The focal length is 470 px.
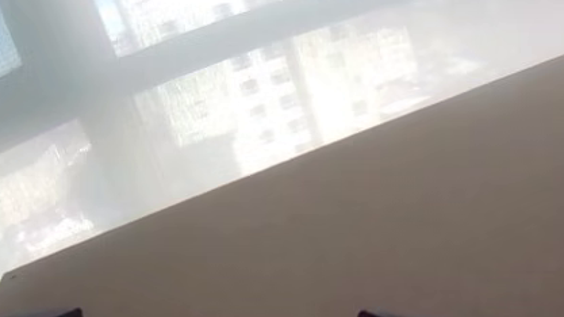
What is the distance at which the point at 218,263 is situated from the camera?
37.1 centimetres

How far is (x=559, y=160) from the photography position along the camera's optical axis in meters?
0.368

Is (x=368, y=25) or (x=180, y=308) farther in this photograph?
(x=368, y=25)

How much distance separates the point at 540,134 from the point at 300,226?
264 millimetres

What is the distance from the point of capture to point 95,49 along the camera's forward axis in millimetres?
597

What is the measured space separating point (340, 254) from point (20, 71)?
507mm

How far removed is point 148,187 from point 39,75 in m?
0.230

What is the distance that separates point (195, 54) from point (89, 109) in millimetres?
167

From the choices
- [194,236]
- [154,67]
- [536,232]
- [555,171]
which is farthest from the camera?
[154,67]

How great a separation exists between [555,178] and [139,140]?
1.735 ft

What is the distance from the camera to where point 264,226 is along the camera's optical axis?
0.408 m

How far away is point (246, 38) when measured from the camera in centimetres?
65.1

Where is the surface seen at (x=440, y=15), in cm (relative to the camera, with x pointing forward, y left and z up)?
(71.9, -26.5, 23.7)

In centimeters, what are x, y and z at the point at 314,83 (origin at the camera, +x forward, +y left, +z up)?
(69.0, -4.9, 11.2)

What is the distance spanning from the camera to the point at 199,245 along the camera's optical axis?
0.408m

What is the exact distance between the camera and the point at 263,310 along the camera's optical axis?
297 mm

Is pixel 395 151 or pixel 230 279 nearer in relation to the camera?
pixel 230 279

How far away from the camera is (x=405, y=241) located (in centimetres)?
32.8

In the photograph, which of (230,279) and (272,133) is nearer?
(230,279)

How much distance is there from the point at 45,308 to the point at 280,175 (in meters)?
0.278

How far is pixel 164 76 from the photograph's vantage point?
24.93 inches

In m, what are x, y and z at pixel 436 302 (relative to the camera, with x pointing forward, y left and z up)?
(0.258, -0.094, -0.083)

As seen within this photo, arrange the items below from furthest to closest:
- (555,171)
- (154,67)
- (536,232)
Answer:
(154,67) > (555,171) > (536,232)
